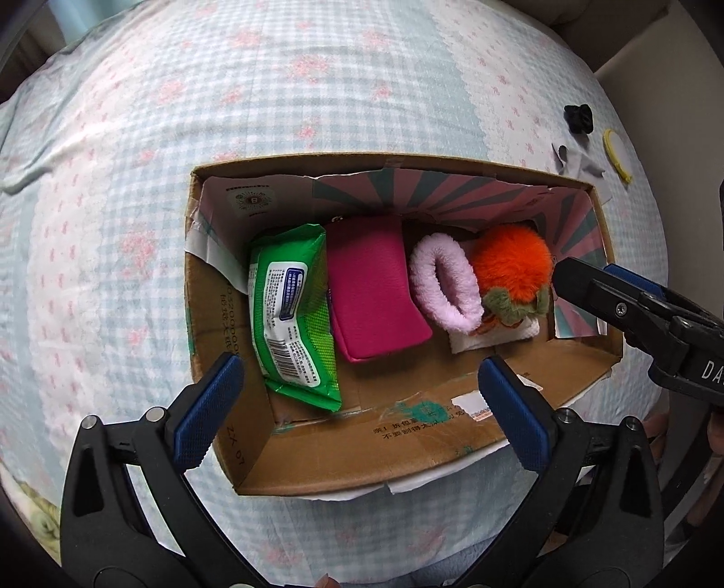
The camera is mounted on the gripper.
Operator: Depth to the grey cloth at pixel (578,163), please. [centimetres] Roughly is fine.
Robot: 32
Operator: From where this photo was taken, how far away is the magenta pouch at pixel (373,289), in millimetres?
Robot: 192
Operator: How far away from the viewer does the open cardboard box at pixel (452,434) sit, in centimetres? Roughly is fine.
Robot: 16
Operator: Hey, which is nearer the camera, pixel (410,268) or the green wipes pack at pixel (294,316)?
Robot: green wipes pack at pixel (294,316)
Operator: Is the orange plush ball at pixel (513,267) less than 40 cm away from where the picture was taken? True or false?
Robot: True.
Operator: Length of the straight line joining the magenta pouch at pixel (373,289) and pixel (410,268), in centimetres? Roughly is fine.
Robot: 4
